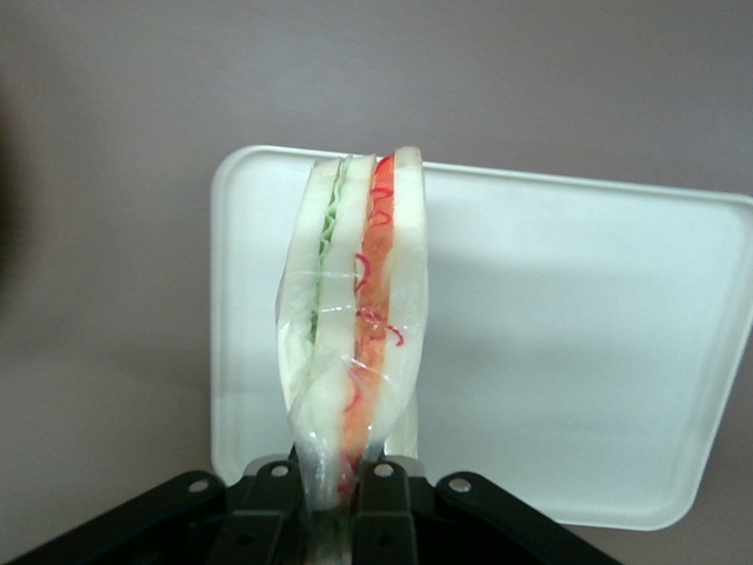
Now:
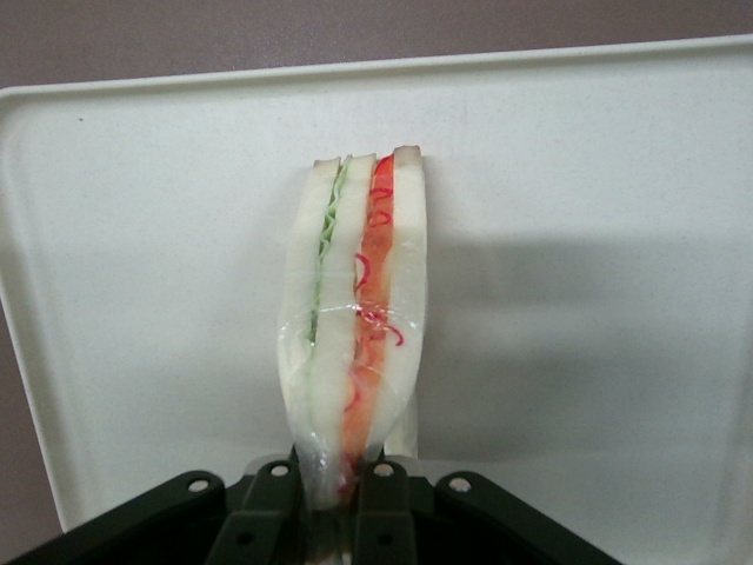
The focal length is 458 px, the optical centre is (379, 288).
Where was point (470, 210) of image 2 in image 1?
[552, 268]
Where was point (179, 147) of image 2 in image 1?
hidden
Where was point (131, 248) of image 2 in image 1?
hidden
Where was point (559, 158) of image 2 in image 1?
[612, 244]
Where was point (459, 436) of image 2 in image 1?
[516, 415]
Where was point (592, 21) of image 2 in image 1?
[645, 167]
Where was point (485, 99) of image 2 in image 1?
[574, 202]
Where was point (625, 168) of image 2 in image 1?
[650, 256]
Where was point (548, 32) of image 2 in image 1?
[619, 168]
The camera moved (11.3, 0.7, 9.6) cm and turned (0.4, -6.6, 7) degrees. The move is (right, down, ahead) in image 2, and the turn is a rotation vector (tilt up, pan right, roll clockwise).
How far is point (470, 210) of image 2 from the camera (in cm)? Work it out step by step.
In image 1: (552, 268)
Lens distortion: small
With the camera's turn undone = (552, 268) rotated by (-0.4, 6.6, -7) degrees = (611, 245)
Parallax in x = 611 - 470 = 141 px
Pixels from centre = 611 - 379 = 232 px
Depth = (focal length · move right - pixels from centre · move ahead) / parallax = (458 · 11.3 - 232 · 9.6) / 141 = (5175.4 - 2227.2) / 141 = 2948.2 / 141 = 20.9 cm
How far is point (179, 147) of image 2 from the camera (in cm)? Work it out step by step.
In image 1: hidden, so can't triangulate
Depth ≈ 21.2 cm
